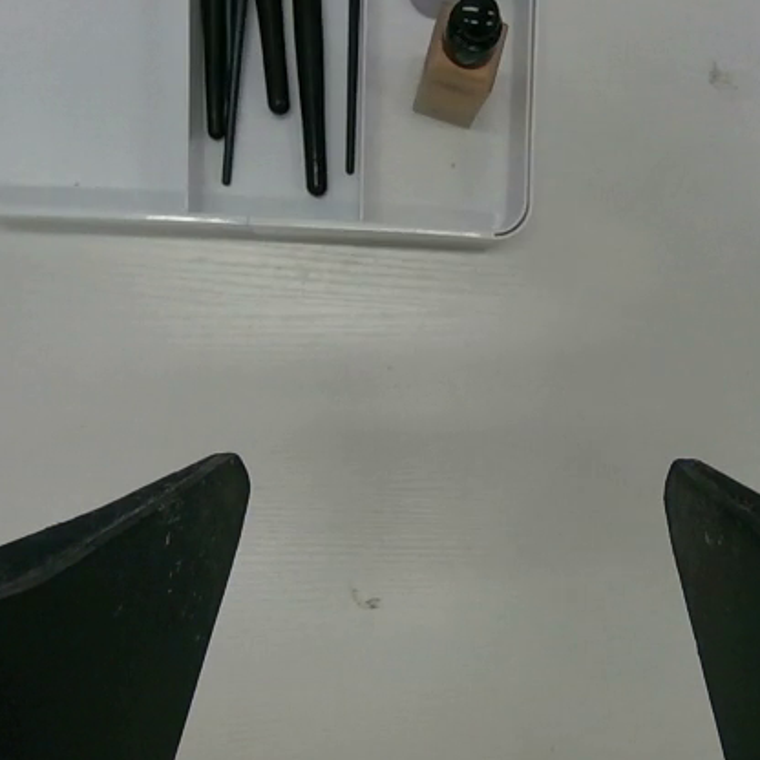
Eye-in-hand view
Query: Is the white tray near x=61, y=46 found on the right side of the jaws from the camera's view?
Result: No.
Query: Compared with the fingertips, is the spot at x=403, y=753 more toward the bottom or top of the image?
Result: Bottom.
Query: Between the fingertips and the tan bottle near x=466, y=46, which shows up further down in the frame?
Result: The fingertips.
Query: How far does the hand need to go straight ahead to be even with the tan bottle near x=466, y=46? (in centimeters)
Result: 21.1 cm.
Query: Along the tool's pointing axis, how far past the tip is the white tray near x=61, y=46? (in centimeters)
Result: 25.9 cm.
